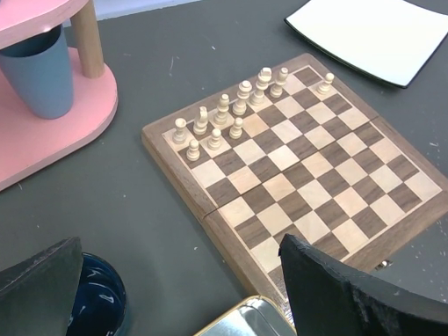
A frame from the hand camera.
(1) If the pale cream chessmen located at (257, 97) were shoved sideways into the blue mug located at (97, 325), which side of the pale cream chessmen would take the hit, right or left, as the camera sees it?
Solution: left
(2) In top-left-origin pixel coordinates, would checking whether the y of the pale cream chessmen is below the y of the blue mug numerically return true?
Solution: yes
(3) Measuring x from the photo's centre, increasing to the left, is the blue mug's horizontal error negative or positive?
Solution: positive
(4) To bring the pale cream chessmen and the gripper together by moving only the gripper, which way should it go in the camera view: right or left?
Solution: right
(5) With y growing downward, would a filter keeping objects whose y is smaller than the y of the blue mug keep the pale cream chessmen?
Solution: yes
